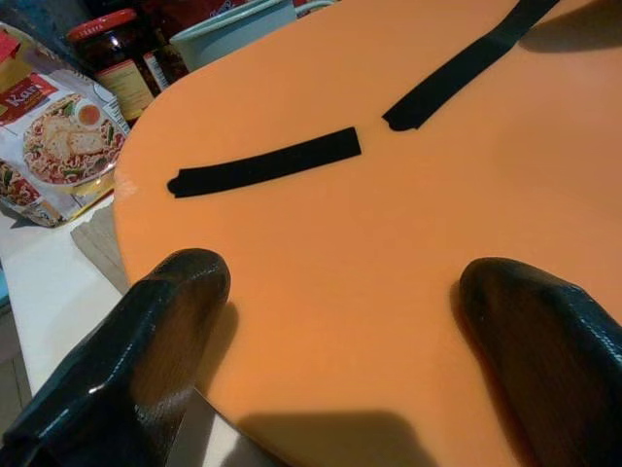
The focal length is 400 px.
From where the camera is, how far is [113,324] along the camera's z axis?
6.5 centimetres

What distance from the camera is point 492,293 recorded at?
88 mm

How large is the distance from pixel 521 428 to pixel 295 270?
67mm

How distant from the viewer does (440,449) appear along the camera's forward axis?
0.263ft

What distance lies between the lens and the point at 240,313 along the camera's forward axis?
0.366 feet

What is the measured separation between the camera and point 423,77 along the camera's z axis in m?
0.159

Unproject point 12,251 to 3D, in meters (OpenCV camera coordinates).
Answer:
(-0.217, 0.013, 0.282)

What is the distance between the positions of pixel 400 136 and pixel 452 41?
0.189 feet

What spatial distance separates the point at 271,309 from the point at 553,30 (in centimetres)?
15.7

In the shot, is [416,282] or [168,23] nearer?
[416,282]

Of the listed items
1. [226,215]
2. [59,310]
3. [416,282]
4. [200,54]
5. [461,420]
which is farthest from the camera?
[200,54]

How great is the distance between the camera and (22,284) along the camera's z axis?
238mm

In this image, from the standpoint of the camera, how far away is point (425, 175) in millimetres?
130

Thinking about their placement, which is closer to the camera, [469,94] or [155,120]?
[469,94]

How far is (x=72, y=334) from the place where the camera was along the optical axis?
0.585 ft

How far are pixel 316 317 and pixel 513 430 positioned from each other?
51 mm

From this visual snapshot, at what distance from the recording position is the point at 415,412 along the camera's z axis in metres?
0.087

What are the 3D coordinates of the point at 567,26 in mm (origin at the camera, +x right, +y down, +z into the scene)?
(101, -83, 159)

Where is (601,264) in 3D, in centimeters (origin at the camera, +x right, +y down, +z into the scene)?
(7.2, 0.8, 9.9)

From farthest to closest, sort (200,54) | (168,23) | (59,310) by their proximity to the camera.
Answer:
(168,23)
(200,54)
(59,310)

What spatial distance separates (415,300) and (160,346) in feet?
0.213

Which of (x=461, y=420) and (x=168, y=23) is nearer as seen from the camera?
(x=461, y=420)

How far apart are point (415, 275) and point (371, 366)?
0.028m
